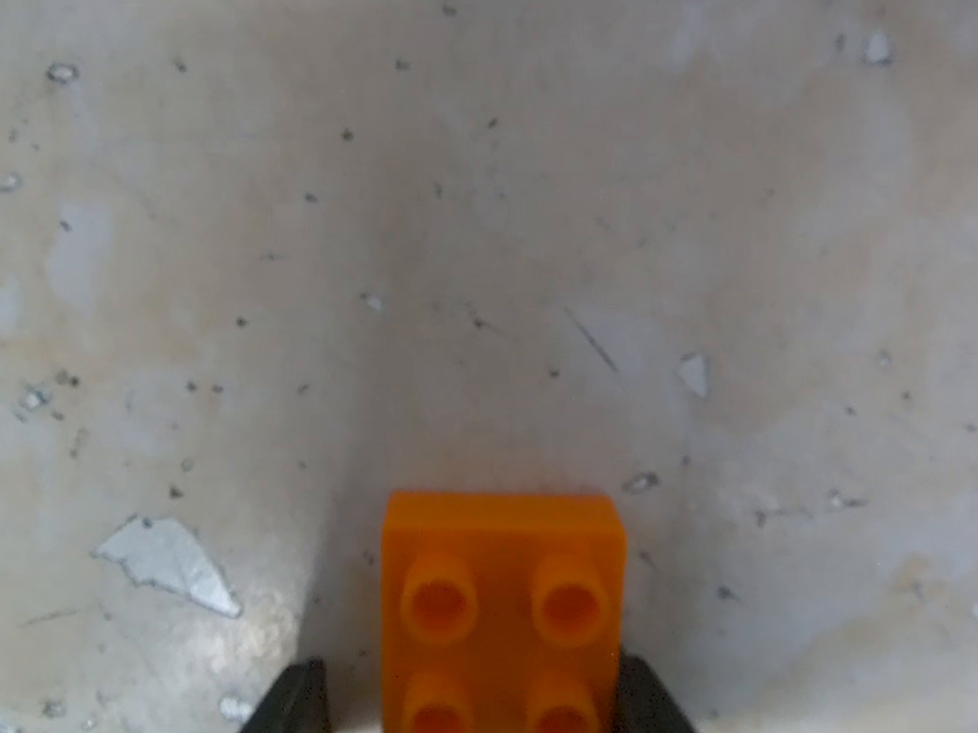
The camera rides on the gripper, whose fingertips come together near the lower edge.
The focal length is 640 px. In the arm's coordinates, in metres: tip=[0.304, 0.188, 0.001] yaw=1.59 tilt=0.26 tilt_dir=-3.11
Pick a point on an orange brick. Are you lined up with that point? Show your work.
Orange brick: at (501, 614)
Where the gripper would land: (442, 698)
Error right in the image ≈ 0.006 m
Error up in the image ≈ 0.023 m
Image right, in the arm's axes = (cos(yaw), sin(yaw)) = (cos(1.59), sin(1.59)) = (-0.019, 1.000)
Image up, in the arm's axes = (-sin(yaw), cos(yaw)) = (-1.000, -0.019)
Move = error right * image right + error up * image up = 0.006 * (-0.019, 1.000) + 0.023 * (-1.000, -0.019) = (-0.023, 0.006) m
New position = tip + move = (0.304, 0.188) + (-0.023, 0.006) = (0.281, 0.194) m
Distance to move = sqrt((-0.023)^2 + 0.006^2) = 0.024 m
Lined up (within 0.02 m)? 0.024 >= 0.02, so no
